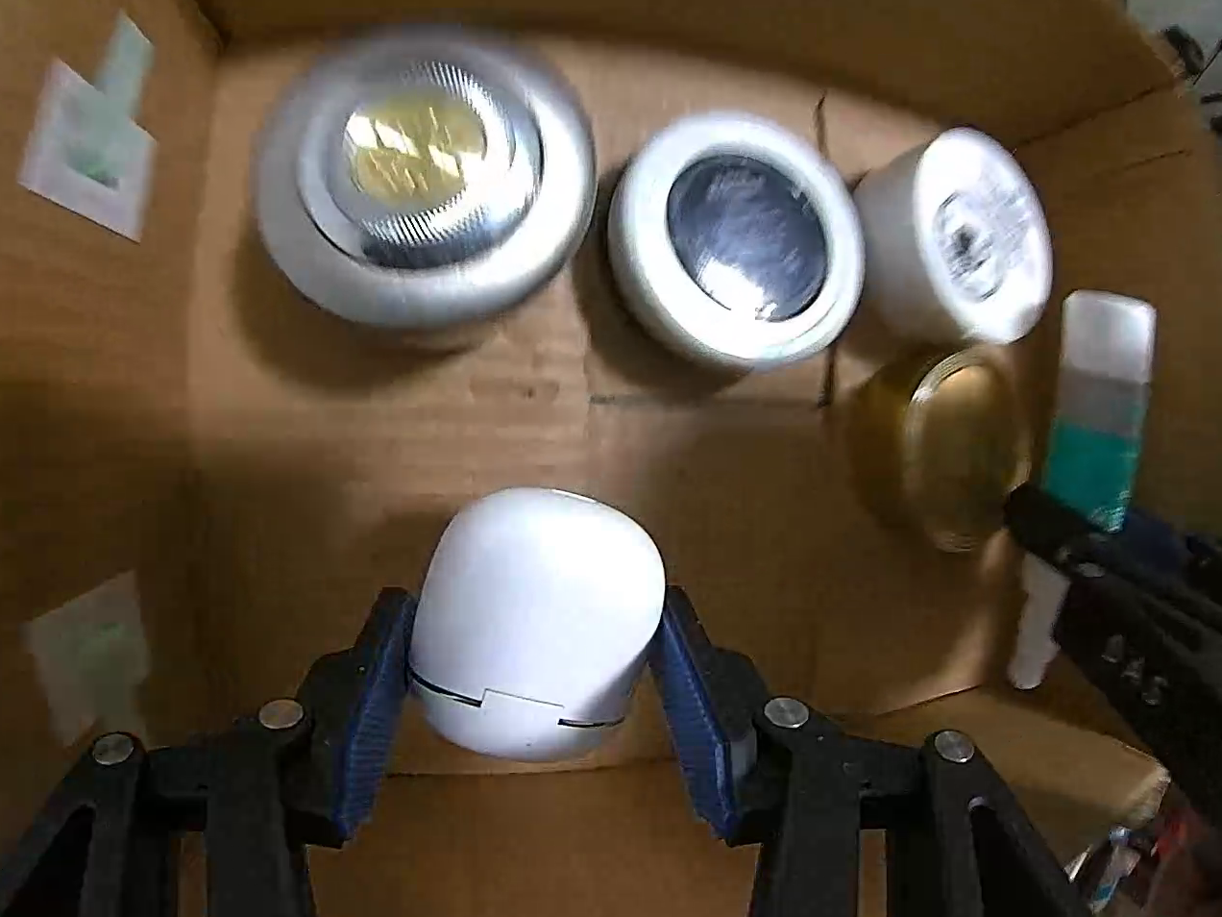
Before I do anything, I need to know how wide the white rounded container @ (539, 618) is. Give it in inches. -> Around 1.6 inches, I'd say.
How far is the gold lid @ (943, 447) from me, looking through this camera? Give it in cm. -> 14.1 centimetres.
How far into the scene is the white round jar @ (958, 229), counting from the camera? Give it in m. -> 0.126 metres.
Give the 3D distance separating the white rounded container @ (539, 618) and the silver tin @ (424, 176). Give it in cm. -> Best guess: 8.0 centimetres.
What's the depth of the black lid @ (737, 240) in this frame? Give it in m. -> I'd estimate 0.136 metres.
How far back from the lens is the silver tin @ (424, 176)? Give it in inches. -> About 3.9 inches.
